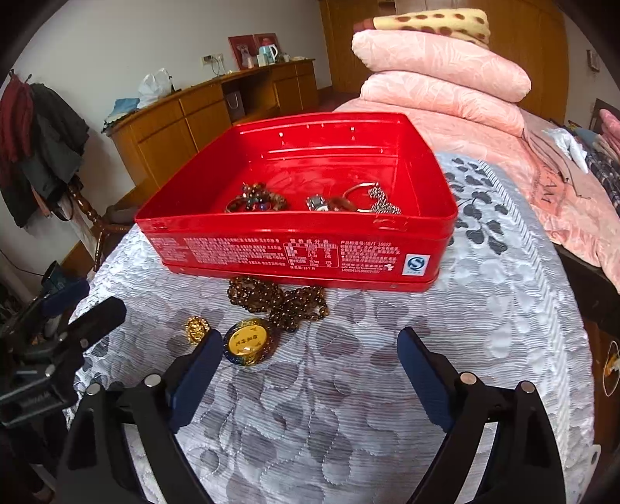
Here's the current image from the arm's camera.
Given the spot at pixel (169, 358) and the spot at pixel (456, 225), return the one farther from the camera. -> The spot at pixel (456, 225).
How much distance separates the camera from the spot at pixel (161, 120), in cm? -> It's roughly 107.4 cm from the lens.
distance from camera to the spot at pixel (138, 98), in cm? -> 104.7 cm from the camera.
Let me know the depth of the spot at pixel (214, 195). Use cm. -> Approximately 27.7 cm.
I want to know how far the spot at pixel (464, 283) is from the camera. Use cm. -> That's 15.8 cm.
